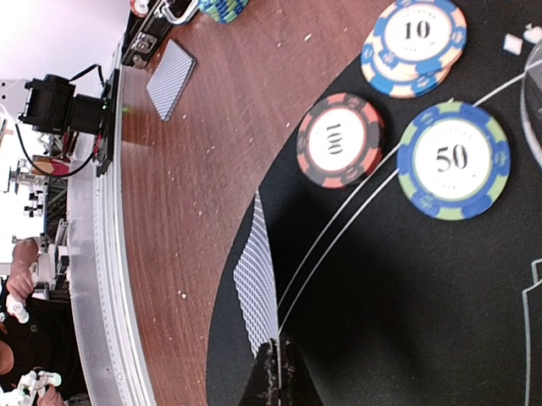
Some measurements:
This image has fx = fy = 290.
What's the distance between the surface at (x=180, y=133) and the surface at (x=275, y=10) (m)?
About 0.122 m.

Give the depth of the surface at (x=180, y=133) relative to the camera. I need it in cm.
22.4 cm from the camera.

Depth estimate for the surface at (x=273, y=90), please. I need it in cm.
Roughly 15.4 cm.

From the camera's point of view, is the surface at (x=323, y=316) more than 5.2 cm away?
Yep

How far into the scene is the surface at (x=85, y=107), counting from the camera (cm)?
Roughly 36.4 cm from the viewpoint.

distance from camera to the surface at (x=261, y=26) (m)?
Roughly 0.168 m.

